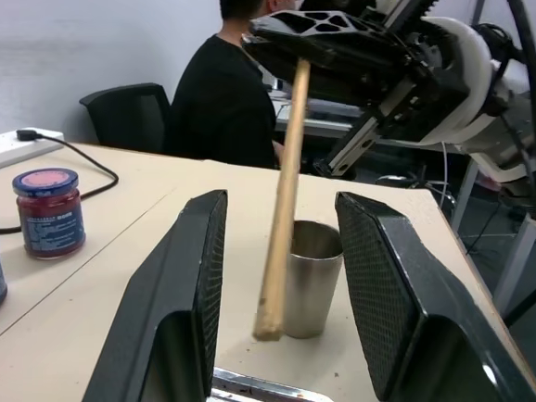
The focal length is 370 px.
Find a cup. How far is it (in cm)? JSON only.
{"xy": [312, 277], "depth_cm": 27.9}
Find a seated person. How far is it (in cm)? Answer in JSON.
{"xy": [228, 87], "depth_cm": 87.9}
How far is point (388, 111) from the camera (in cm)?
17.4
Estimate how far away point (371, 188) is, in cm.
66.2
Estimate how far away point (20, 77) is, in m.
0.711
